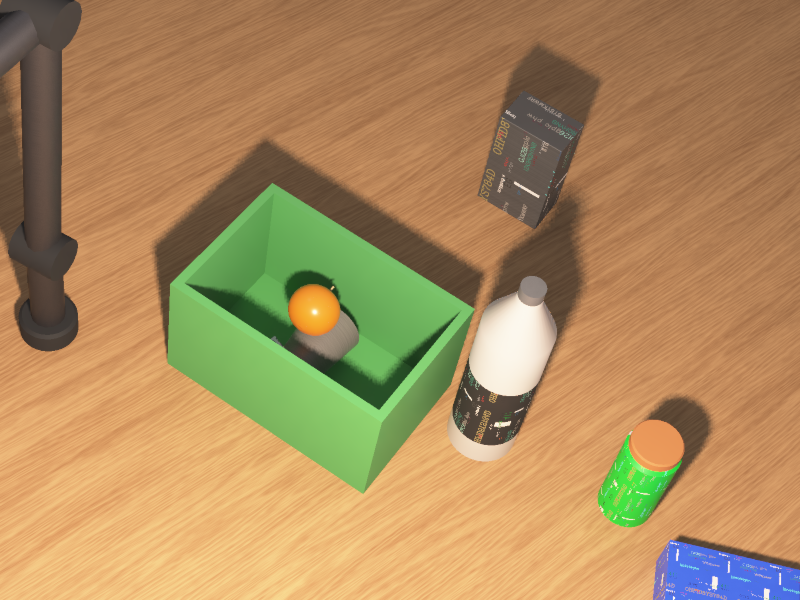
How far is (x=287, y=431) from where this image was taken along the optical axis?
1.845 m

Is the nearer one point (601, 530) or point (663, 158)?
point (601, 530)

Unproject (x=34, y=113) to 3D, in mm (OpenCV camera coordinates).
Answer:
(-380, -194, 1579)

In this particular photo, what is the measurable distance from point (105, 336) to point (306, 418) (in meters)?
0.303

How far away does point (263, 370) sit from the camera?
1779 mm

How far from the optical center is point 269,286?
199.5cm

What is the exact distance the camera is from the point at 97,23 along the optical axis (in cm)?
222.8

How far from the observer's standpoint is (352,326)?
1.899m

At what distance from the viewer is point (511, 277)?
2.065 metres

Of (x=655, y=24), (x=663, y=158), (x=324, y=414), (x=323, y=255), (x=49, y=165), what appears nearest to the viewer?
(x=49, y=165)

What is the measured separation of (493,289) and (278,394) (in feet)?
1.278

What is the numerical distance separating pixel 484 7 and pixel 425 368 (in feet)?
2.683

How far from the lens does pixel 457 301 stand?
181.6 centimetres

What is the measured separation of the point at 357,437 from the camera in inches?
69.17

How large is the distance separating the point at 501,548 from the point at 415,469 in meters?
0.144

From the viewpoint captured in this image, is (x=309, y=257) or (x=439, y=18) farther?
(x=439, y=18)

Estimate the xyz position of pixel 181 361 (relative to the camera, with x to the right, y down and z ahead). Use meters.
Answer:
(-0.271, 0.076, 1.883)
